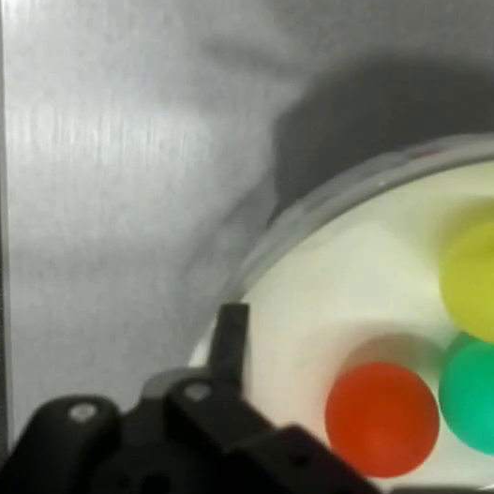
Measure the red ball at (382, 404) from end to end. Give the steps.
Physical size ~ 3.7 cm
Endpoints: (382, 362), (382, 477)
Apparent size = 477 - 362 = 115 px
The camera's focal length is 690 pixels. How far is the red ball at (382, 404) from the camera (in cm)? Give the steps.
Depth = focal length * physical size / apparent size = 690 * 3.7 / 115 = 22.2 cm
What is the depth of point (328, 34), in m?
0.211
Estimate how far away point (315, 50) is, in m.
0.213
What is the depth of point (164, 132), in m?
0.220
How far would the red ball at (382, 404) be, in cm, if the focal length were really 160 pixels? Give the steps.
Depth = focal length * physical size / apparent size = 160 * 3.7 / 115 = 5.1 cm
